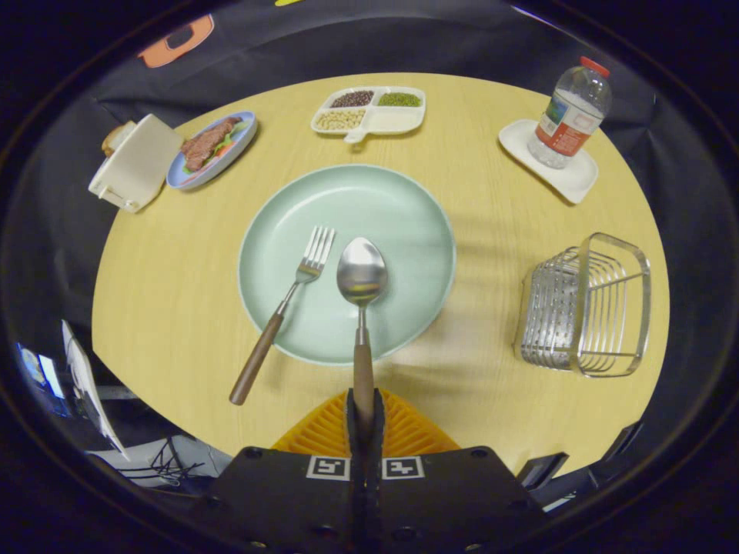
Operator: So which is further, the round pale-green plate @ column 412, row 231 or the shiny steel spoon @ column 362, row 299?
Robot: round pale-green plate
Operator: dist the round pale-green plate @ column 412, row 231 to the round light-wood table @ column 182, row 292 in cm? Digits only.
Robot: 29.5
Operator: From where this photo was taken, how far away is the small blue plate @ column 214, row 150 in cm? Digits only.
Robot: 30.0
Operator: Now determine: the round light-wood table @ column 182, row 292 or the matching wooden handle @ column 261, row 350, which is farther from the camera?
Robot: round light-wood table
